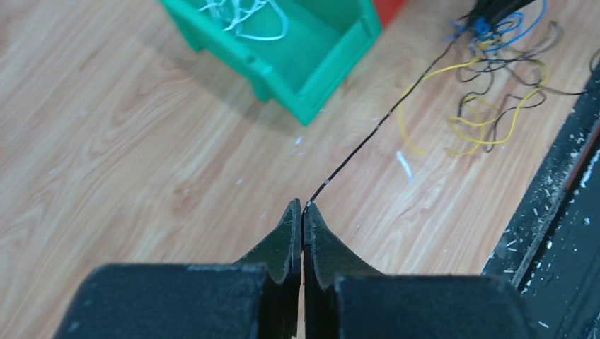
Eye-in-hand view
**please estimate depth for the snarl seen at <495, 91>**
Approximately 0.310 m.

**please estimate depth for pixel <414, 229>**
Approximately 0.288 m.

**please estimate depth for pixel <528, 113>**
Approximately 0.306 m.

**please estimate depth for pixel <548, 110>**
Approximately 0.307 m.

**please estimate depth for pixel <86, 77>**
Approximately 0.313 m.

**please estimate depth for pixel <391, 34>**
Approximately 0.321 m.

